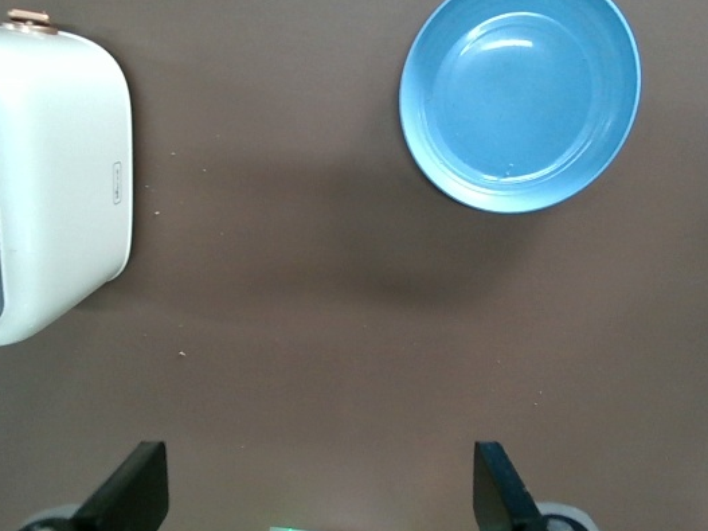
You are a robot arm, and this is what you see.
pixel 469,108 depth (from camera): 455 mm
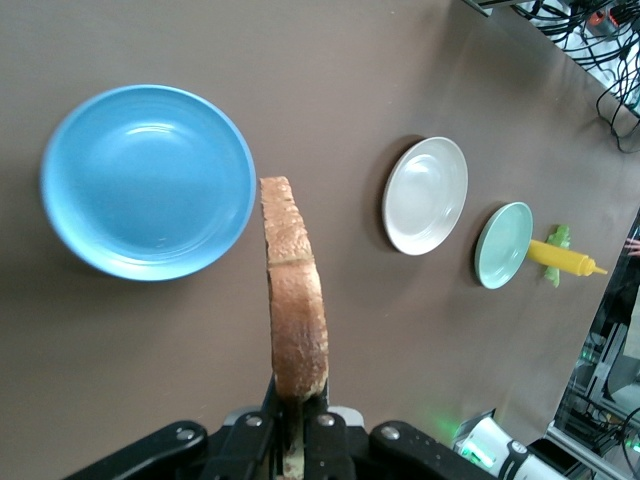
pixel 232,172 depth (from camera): 441 mm
